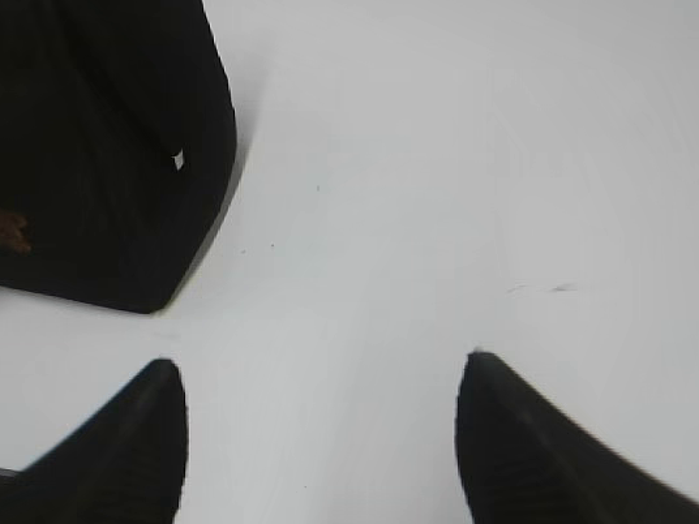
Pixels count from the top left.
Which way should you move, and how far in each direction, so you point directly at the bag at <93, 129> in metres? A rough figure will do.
0.11 to the left, 0.01 up
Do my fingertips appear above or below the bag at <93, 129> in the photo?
below
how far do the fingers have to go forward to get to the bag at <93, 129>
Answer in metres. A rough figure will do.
0.22
